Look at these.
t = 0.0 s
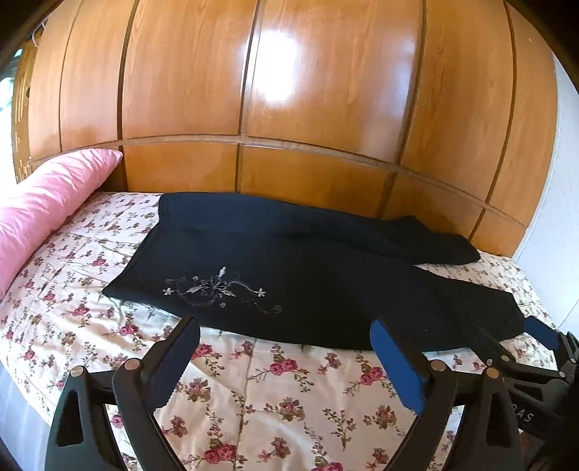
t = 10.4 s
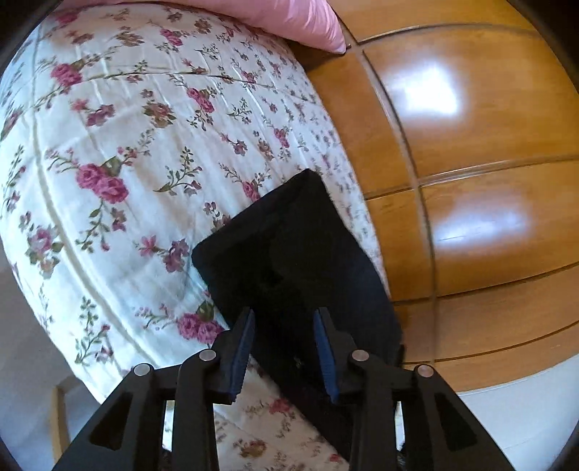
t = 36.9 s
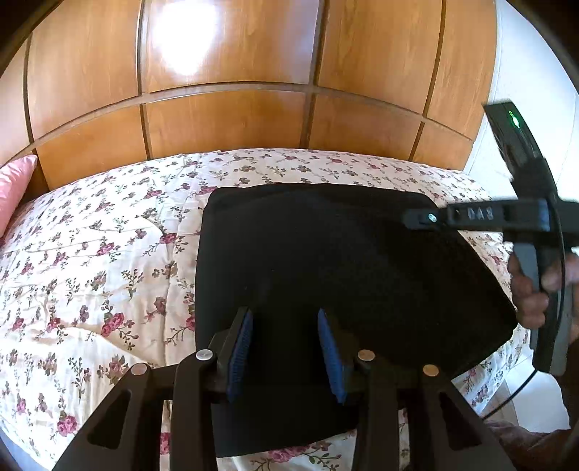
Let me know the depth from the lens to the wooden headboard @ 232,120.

The camera is 43.1 centimeters from the wooden headboard @ 232,120.

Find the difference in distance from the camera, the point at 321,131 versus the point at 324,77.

Just about 10.5 centimeters.

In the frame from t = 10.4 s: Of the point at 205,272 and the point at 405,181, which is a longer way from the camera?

The point at 405,181 is further away.

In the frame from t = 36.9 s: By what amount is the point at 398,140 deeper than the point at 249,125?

Looks like 9.7 centimeters.

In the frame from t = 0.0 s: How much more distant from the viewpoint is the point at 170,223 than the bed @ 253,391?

My estimate is 17.7 centimeters.

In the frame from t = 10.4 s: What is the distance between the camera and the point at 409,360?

Maybe 76.5 centimeters.

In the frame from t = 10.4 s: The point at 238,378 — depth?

That's 7.2 centimeters.

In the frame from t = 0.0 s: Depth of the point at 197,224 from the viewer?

36.2 centimeters.

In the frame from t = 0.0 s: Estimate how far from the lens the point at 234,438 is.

Maybe 13.6 centimeters.

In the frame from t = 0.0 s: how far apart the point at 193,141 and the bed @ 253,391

About 54.7 centimeters apart.

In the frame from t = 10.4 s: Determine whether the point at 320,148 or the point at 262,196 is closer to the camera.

It looks like the point at 262,196 is nearer.

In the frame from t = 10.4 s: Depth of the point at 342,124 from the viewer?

48.3 centimeters.

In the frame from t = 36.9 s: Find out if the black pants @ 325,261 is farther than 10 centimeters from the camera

Yes

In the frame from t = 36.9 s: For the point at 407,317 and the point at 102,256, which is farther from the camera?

The point at 102,256 is the more distant one.

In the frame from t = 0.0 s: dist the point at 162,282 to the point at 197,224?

About 13.5 centimeters, straight-line.

